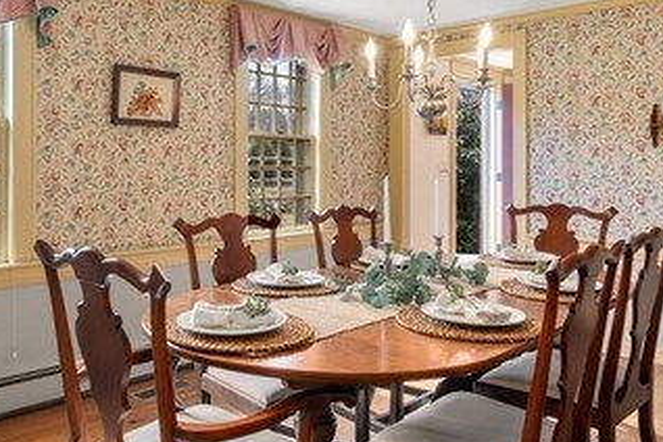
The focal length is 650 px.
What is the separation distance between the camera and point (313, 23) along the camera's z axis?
4533 mm

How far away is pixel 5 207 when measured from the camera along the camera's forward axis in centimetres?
308

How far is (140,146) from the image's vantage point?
3.59 meters

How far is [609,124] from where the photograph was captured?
13.9 ft

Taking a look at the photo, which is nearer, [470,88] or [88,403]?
[88,403]

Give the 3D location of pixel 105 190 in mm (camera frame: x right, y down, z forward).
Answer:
(-1226, -168, 3436)

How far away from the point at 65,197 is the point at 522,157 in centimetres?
303

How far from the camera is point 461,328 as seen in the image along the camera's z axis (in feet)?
6.25

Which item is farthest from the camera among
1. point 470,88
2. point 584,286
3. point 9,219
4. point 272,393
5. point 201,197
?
point 470,88

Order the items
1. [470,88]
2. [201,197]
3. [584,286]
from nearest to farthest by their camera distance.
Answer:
[584,286] < [201,197] < [470,88]

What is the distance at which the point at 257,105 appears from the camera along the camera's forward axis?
441 centimetres

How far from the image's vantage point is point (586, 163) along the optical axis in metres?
4.35

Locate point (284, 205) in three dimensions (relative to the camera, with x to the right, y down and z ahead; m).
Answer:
(-0.35, -0.12, 4.66)

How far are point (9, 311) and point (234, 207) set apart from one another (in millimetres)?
1487

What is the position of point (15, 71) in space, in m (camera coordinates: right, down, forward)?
(-1.53, -0.72, 2.99)

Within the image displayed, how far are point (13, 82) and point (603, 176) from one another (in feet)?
11.6

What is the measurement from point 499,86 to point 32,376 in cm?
470

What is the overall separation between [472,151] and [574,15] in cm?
218

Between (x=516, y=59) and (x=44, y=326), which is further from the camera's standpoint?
(x=516, y=59)

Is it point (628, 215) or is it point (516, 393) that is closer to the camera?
point (516, 393)

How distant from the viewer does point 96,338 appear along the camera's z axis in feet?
4.79

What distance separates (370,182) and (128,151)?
7.29 feet

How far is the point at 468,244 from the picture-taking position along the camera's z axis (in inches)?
249
